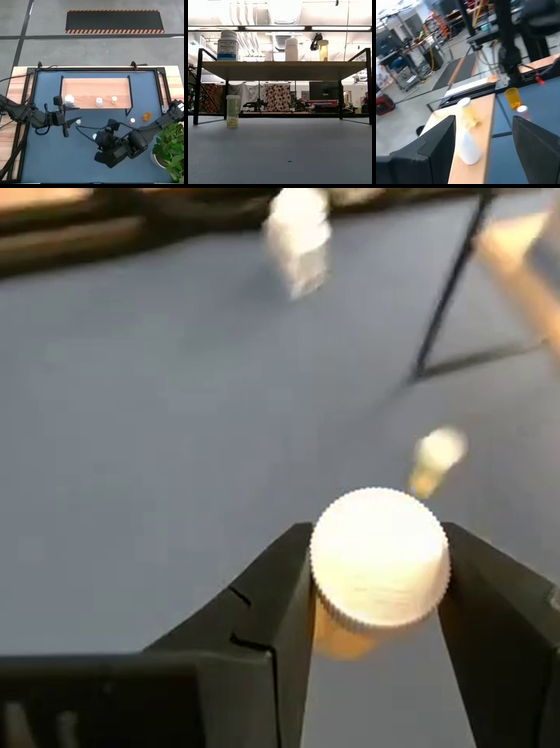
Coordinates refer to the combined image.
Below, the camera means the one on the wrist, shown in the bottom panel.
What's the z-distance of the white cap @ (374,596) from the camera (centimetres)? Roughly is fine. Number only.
9

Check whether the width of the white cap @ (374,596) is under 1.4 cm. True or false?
False

